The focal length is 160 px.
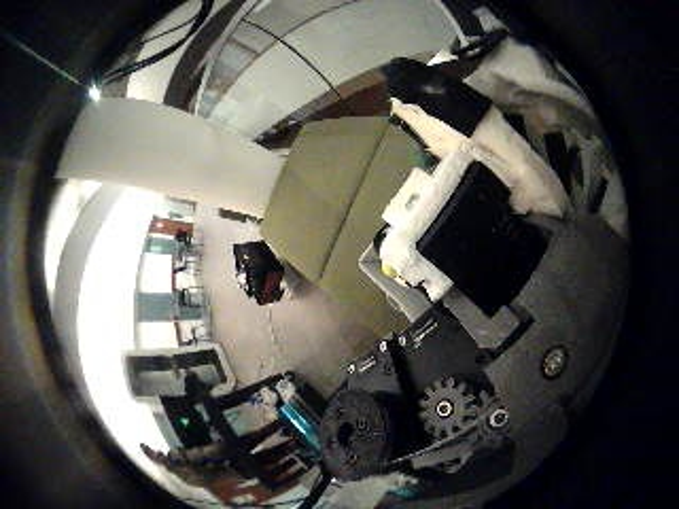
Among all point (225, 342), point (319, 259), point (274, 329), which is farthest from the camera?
point (225, 342)

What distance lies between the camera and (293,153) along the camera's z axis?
2.664 feet

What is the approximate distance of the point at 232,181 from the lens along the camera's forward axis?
816 mm

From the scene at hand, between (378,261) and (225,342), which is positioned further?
(225,342)

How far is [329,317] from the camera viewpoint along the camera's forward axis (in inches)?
43.84

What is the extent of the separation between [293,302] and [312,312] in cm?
23.9

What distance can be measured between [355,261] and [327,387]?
3.955 ft

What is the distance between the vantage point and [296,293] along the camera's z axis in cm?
133.7

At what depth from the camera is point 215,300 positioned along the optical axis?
9.295 feet

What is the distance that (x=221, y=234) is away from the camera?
9.262ft

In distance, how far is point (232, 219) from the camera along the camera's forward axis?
5.773 feet

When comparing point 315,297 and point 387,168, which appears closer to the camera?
point 387,168

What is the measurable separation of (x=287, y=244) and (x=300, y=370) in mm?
1228

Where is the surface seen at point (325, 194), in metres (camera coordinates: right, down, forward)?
(-0.052, -0.234, 0.639)

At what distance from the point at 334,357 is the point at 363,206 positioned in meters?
1.085

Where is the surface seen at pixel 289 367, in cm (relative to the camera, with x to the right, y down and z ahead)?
(-47.8, 115.6, 130.6)

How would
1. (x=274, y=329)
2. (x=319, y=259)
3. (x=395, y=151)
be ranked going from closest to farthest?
1. (x=395, y=151)
2. (x=319, y=259)
3. (x=274, y=329)

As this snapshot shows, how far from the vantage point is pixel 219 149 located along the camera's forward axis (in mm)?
673

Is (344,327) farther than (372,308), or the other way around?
(344,327)

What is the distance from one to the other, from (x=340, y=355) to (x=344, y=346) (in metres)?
0.087

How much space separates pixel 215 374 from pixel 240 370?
3.749ft

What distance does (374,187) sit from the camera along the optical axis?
1.700ft

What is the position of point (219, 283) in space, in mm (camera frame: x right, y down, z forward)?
(-2347, 647, 2668)
